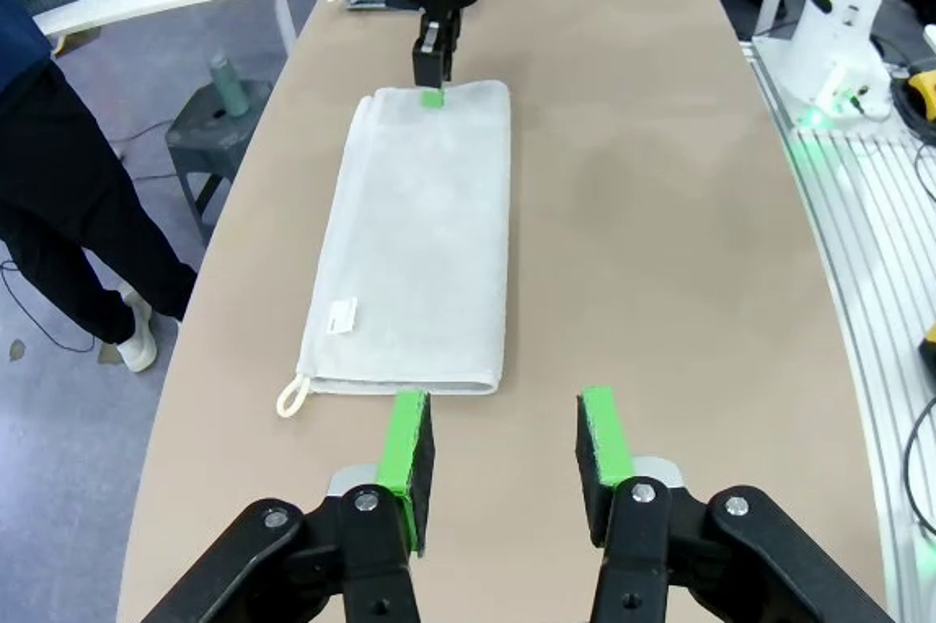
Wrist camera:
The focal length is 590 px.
Q: Estimate depth: the cream-white terry towel. A rough figure will do. Say it as you would aloud.
A: Four hundred ninety-two millimetres
Q: Find the true width of the cream-white terry towel. A rough figure will do. Say it as you would aloud.
A: One hundred sixty-nine millimetres
